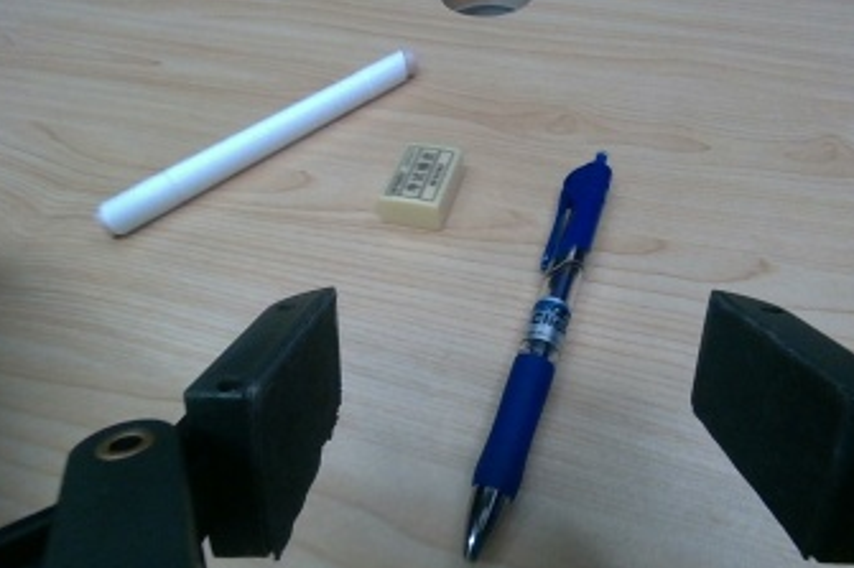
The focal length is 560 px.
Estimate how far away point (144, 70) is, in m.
0.271
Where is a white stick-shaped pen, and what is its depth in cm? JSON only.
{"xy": [256, 141], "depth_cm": 21.7}
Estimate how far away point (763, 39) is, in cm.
26.5
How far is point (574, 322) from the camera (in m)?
0.171
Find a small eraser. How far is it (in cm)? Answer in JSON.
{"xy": [421, 187], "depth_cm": 19.2}
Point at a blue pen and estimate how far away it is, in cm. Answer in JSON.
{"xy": [549, 342], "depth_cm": 15.4}
